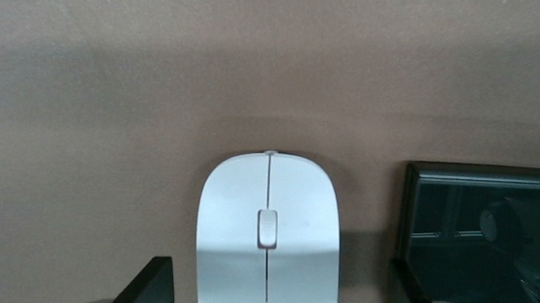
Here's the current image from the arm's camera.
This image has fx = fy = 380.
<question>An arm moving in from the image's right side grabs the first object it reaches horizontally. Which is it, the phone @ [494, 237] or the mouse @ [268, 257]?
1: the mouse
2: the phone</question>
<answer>2: the phone</answer>
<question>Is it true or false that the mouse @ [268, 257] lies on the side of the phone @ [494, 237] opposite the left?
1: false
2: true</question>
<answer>1: false</answer>
